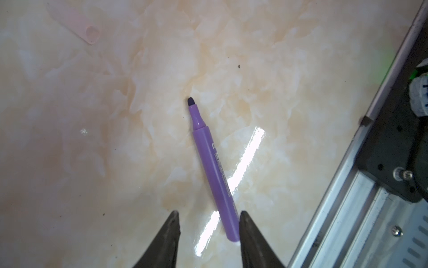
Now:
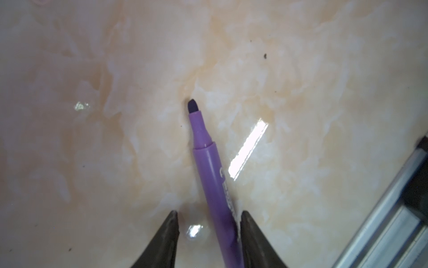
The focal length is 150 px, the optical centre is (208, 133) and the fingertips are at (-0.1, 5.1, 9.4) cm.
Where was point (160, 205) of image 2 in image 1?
[170, 176]
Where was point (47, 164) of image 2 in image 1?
[89, 149]
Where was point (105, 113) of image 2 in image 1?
[131, 110]
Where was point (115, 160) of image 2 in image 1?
[137, 144]
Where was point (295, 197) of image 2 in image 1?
[272, 167]
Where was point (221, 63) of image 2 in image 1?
[209, 73]
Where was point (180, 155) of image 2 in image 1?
[184, 138]
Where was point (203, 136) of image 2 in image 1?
[199, 120]
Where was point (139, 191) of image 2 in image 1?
[155, 167]
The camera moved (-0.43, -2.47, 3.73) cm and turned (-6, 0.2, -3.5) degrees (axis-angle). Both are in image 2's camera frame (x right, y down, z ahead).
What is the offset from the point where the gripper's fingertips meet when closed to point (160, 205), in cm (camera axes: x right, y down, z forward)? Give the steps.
Match in image 1: (170, 176)
Lens distortion: small
Corrected for the turn = (170, 176) rotated by (6, -0.2, 3.5) degrees = (168, 157)
Disparity in y = 157 - 205 = -48 px
Pixels from centre = 157 - 133 = 24 px
Depth = (focal length * move down - pixels from centre * move ahead) / disparity = (150 * (-2.47) - 24 * 3.73) / (-48) = (-370.5 - 89.52) / (-48) = -460.02 / (-48) = 9.6 cm
Right of the camera ≈ -3.0 cm
Down from the camera ≈ 4.2 cm
Offset = (right, down, depth) - fingertips = (-3.0, 4.2, 9.6) - (-0.1, 5.1, 9.4) = (-2.9, -0.9, 0.2) cm
Is that point where the fingertips would close? maybe
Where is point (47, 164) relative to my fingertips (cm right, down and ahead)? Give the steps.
Match in image 1: (89, 149)
Lens distortion: small
Corrected for the turn = (89, 149) rotated by (6, -0.2, 3.5) degrees = (88, 126)
Disparity in x = 88 - 47 = 41 px
Pixels from centre = 88 - 208 = -120 px
Depth = (focal length * move right - pixels from centre * move ahead) / disparity = (150 * (-0.43) - (-120) * 3.73) / 41 = (-64.5 - (-447.6)) / 41 = 383.1 / 41 = 9.3 cm
Right of the camera = (x - centre x) * depth / focal length = (47 - 208) * 9.3 / 150 = -10.0 cm
Down from the camera = (y - centre y) * depth / focal length = (164 - 133) * 9.3 / 150 = 1.9 cm
Offset = (right, down, depth) - fingertips = (-10.0, 1.9, 9.3) - (-0.1, 5.1, 9.4) = (-9.9, -3.2, -0.1) cm
Is that point where the fingertips would close? no
